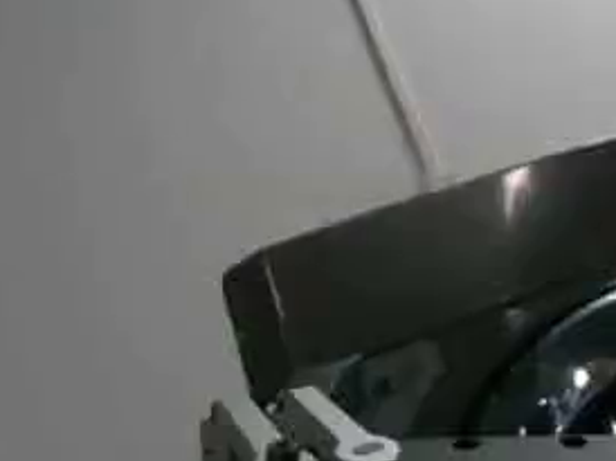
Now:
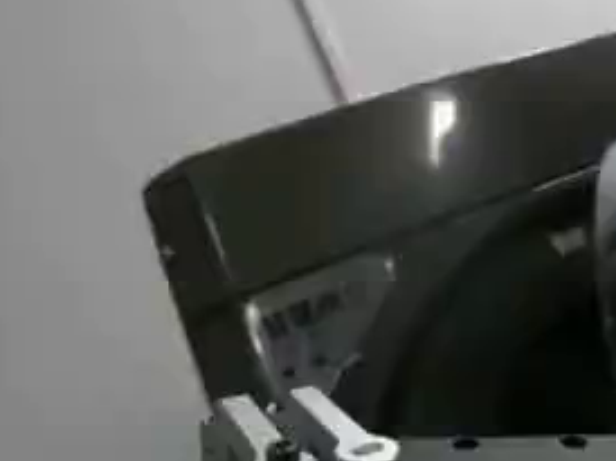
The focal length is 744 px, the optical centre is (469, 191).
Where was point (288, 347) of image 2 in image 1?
hidden
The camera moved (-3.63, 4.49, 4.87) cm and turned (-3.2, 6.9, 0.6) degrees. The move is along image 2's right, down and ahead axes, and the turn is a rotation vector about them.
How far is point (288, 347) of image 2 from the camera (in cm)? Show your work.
Match in image 1: hidden, so can't triangulate
Depth by eye ≈ 57.4 cm
